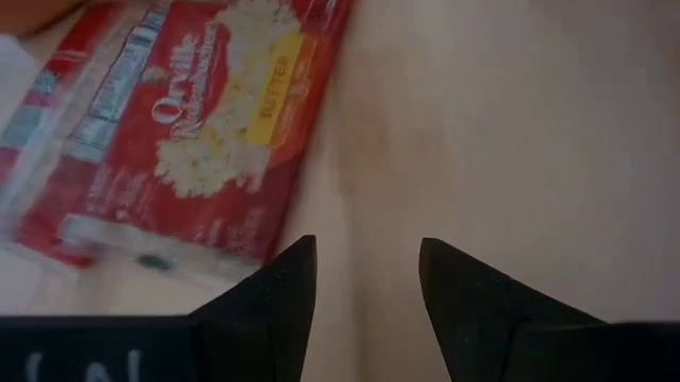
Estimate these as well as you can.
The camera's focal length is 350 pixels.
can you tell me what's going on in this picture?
a dark two-fingered gripper is over a pale tan surface, with red popcorn packaging at the upper left and a bit of something orange in the corner.

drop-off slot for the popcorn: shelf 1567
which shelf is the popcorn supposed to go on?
shelf 1567

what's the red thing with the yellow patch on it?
it's orville redenbacher's butter popcorn in a clear wrapper.

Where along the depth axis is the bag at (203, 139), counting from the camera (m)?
0.165

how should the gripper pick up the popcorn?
pinch it gently by an edge so the wrapper doesn't tear and the contents don't get crushed.

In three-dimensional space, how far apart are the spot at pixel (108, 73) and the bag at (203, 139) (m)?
0.092

